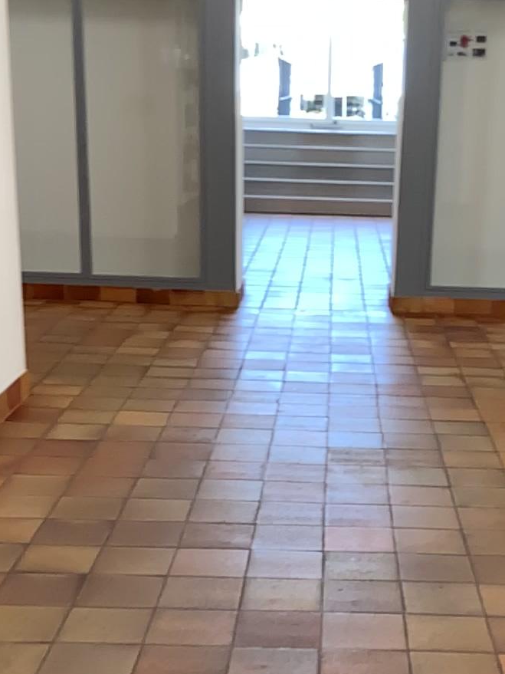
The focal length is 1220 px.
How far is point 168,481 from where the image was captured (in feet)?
16.1

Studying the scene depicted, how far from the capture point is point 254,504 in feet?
15.2

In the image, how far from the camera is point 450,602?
375cm

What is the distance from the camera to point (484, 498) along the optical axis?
15.4ft

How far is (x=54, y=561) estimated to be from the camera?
161 inches

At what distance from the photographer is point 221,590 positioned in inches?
152
